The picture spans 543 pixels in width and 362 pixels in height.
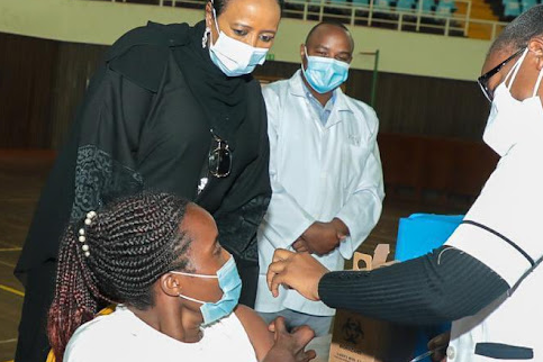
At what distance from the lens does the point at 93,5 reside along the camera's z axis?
56.0 ft

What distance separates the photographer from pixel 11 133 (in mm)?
17919

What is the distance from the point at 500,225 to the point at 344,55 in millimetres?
2247

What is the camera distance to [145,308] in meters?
1.71

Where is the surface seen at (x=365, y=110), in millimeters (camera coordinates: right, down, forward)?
(412, -306, 3604)

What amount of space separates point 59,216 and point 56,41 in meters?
16.6

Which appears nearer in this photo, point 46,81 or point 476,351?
point 476,351

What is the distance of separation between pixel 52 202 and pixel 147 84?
0.38 meters

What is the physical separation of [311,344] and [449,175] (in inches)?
495

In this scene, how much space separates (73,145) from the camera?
2.14 m

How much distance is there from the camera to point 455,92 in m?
16.6

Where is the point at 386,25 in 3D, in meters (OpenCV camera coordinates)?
(2.39, -3.24, 17.26)

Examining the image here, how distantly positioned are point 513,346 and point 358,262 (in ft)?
2.73

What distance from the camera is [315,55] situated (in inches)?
136

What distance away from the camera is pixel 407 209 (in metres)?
13.8

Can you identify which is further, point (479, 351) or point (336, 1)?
point (336, 1)

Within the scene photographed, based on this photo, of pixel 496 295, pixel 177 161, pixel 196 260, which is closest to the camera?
pixel 496 295

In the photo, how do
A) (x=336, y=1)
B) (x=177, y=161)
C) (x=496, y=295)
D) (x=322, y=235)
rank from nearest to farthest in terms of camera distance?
(x=496, y=295)
(x=177, y=161)
(x=322, y=235)
(x=336, y=1)

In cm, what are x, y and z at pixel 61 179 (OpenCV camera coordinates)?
(-53, 0, 214)

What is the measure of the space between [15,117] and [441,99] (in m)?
8.92

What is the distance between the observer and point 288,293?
319 centimetres

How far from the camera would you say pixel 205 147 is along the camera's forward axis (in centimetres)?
223

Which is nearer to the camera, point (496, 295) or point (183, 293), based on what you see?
point (496, 295)
